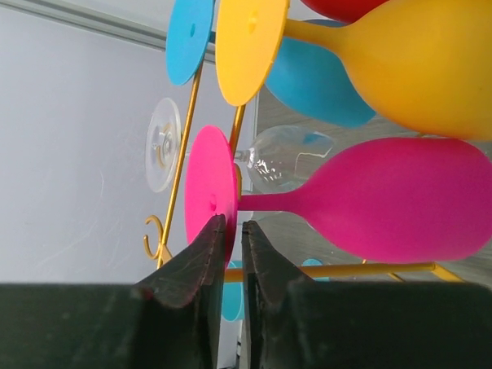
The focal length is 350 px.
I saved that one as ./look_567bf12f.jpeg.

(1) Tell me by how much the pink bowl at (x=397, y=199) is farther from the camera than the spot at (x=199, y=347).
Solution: 12.7 centimeters
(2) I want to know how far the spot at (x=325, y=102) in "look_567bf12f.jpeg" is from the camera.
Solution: 27.0 centimeters
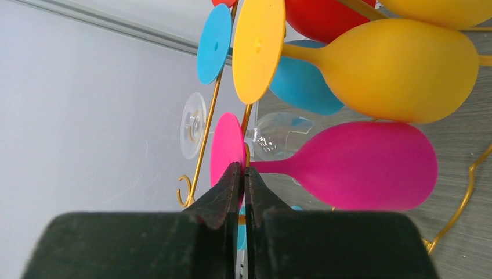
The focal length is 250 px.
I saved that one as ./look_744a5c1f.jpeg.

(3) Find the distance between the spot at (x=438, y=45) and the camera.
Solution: 15.6 centimeters
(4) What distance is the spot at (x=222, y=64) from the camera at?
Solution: 21.8 centimeters
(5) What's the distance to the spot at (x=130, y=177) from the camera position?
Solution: 65.8 centimeters
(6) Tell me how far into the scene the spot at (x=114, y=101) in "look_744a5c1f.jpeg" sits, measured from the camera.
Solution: 63.8 centimeters
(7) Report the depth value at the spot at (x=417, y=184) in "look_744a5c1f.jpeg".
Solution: 17.5 centimeters
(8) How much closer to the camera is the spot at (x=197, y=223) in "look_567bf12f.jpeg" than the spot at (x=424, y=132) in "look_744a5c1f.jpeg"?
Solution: 20.8 centimeters
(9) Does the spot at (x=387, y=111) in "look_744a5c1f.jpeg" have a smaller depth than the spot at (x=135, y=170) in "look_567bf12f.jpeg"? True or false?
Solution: true
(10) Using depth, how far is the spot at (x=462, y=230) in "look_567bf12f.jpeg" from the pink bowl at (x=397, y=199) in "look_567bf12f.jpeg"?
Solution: 4.6 centimeters
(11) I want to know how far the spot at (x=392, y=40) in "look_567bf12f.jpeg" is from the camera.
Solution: 16.8 centimeters
